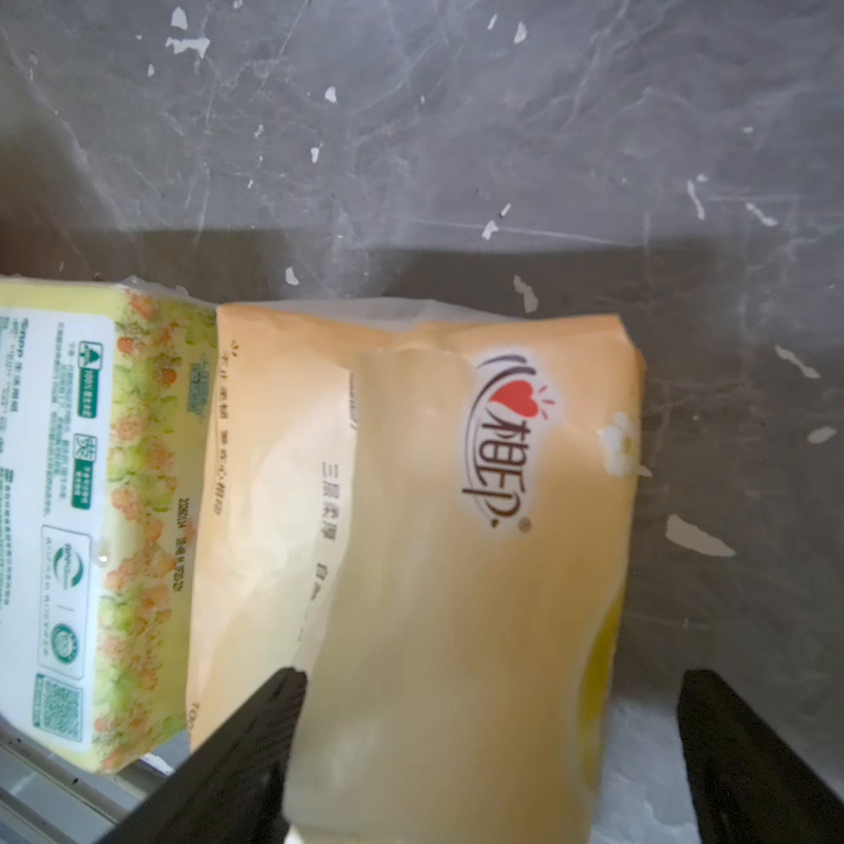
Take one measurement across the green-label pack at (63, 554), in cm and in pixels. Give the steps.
Actual size ≈ 11.8 cm
Endpoints: (47, 747), (86, 284)
Size in the image = √((86 − 47)² + (747 − 284)²) = 465 px
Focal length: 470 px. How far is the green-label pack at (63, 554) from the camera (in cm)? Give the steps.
Distance from the camera = focal length × actual size / size in the image = 470 × 11.8 / 465 = 11.9 cm
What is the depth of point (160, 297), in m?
0.124
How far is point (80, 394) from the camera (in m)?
0.122
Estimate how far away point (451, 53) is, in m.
0.138
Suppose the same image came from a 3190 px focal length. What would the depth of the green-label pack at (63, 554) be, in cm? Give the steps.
Distance from the camera = focal length × actual size / size in the image = 3190 × 11.8 / 465 = 81.0 cm
